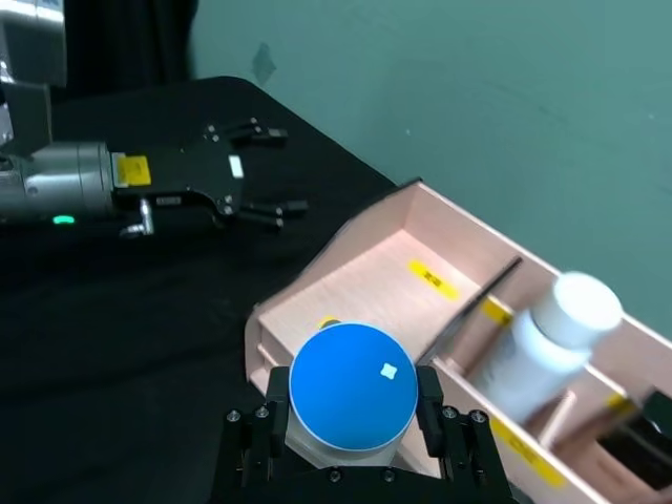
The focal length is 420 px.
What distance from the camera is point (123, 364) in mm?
346

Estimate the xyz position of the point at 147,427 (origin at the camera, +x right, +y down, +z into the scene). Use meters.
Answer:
(-0.142, 0.134, 0.313)

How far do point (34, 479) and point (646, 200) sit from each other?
549mm

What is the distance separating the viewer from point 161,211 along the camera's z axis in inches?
19.19

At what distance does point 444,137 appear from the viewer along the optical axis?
521 mm

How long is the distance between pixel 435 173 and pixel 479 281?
238 millimetres

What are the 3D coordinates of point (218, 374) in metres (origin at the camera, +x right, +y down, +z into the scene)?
(-0.098, 0.104, 0.352)

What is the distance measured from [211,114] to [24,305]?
413 mm

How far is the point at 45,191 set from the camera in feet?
0.929

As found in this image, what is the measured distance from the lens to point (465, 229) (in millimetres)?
346

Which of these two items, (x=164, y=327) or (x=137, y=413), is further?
(x=164, y=327)

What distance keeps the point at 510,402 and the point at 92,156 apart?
1.085 ft

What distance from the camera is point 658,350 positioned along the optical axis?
0.275 meters

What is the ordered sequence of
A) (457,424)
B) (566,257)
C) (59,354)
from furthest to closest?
(566,257) > (59,354) > (457,424)

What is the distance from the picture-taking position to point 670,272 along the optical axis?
39.5cm

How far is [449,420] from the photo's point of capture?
13.8cm

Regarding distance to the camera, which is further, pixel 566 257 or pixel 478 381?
pixel 566 257

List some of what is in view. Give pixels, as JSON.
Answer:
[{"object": "jar", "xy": [353, 389]}]
